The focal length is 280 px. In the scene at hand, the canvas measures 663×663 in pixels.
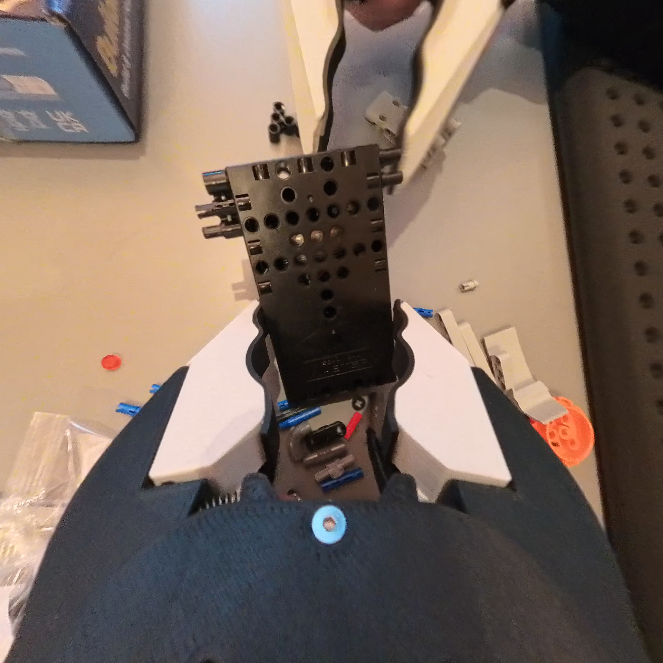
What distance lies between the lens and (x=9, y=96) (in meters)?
0.134

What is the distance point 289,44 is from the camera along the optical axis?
106mm

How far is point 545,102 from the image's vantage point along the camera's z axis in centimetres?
21.5

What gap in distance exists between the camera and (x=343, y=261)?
0.116m

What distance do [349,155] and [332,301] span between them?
0.056 meters

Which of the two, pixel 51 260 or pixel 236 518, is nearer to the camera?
pixel 236 518

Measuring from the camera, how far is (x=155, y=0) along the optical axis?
0.184 meters

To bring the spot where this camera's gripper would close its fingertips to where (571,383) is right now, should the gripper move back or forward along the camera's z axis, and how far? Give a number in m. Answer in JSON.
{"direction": "forward", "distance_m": 0.031}

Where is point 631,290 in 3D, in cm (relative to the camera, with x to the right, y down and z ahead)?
(18.9, -2.6, 17.5)

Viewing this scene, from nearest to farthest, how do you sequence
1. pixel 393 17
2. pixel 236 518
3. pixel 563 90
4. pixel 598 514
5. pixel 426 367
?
pixel 236 518
pixel 426 367
pixel 393 17
pixel 598 514
pixel 563 90

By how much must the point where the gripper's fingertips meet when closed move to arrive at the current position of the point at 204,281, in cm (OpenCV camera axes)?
(-7.4, -1.3, 1.0)

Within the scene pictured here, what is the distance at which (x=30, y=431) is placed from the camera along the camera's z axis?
0.139 meters

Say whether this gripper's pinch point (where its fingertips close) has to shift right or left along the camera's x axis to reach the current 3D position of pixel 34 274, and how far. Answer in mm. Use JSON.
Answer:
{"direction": "left", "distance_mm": 160}

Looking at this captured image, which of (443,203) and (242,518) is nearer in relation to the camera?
(242,518)

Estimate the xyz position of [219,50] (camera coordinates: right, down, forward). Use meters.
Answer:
(-0.075, -0.187, 0.185)

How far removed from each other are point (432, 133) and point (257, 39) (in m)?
0.167

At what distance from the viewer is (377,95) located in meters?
0.196

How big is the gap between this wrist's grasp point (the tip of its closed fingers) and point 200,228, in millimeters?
92

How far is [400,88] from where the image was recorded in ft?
0.654

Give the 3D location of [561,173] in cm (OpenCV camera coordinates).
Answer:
(17.0, -11.7, 20.6)

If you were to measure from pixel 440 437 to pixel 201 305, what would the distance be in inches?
5.59

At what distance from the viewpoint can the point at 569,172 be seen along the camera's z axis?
19.9cm

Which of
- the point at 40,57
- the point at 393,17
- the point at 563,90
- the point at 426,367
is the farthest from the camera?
the point at 563,90

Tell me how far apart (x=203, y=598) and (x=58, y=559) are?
2.9 cm

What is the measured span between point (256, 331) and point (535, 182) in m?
0.229

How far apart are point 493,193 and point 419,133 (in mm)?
117

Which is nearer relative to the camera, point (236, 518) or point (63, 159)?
point (236, 518)
